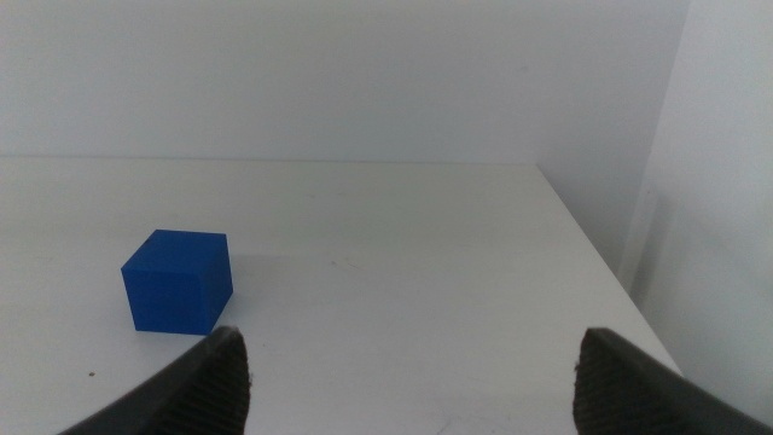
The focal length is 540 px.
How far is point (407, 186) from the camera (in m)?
0.59
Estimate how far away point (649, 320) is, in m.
0.67
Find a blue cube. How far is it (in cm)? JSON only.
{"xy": [175, 272], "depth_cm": 34.8}
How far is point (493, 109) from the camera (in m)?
0.62
